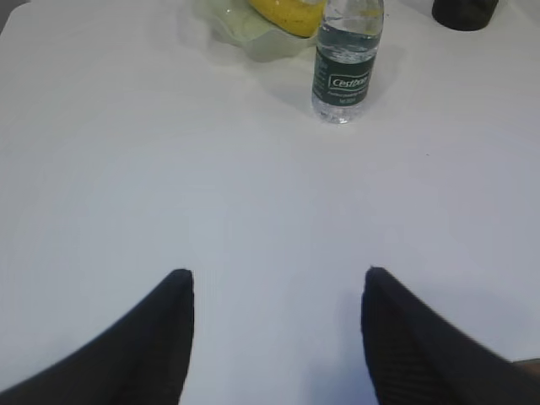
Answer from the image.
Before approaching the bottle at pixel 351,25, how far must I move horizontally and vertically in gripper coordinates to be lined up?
0.068 m right; 0.075 m up.
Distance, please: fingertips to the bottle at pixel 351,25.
Roughly 0.315 m.
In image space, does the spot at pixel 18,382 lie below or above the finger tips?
Below.
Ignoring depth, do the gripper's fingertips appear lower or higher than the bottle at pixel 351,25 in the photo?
Lower.
